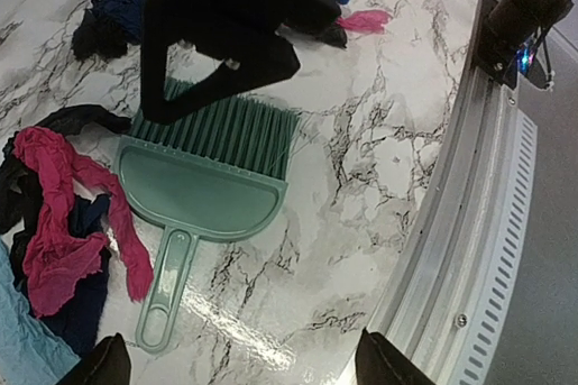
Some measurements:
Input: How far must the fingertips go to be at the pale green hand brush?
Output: Roughly 17.3 centimeters
